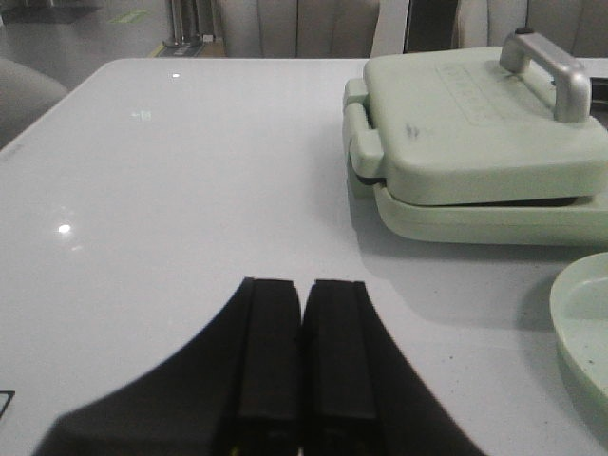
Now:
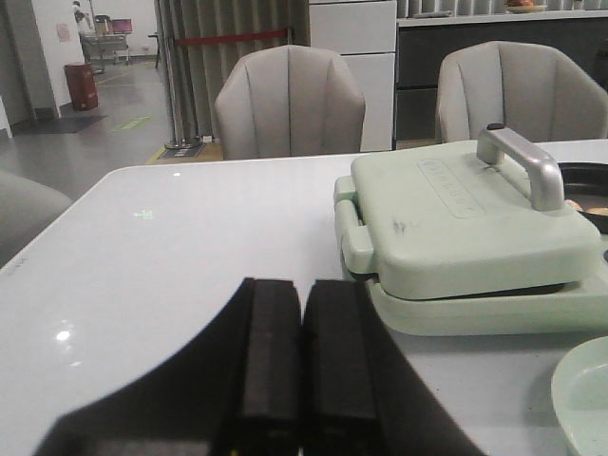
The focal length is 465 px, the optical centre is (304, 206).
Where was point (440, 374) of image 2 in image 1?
[439, 279]
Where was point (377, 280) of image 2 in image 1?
[384, 185]
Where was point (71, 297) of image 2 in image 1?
[72, 188]
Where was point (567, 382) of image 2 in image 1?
[565, 292]
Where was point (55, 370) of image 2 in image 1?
[59, 255]
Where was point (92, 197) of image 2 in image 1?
[89, 88]
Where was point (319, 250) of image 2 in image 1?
[325, 155]
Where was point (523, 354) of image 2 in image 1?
[523, 265]
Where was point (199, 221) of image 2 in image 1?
[201, 120]
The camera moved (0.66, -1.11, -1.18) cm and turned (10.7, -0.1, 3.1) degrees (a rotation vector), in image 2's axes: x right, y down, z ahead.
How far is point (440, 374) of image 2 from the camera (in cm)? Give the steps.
In image 1: (439, 279)
Lens distortion: small
Without the rotation = (439, 279) rotated by (-10.7, 0.1, -3.1) degrees = (453, 364)
Parallax in x = 453 − 440 = 13 px
Pixels from centre = 453 − 304 = 149 px
Depth = (focal length × move right − pixels from centre × move ahead) / parallax = (465 × 0.66 − 149 × (-1.18)) / 13 = (306.9 − (-175.82)) / 13 = 482.72 / 13 = 37.1 cm
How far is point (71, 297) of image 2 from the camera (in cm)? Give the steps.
In image 1: (72, 188)
Lens distortion: small
Without the rotation = (72, 188) rotated by (-10.7, 0.1, -3.1) degrees = (72, 288)
Parallax in y = 288 − 297 = -9 px, too small to triangulate
Depth by eye ≈ 49.5 cm
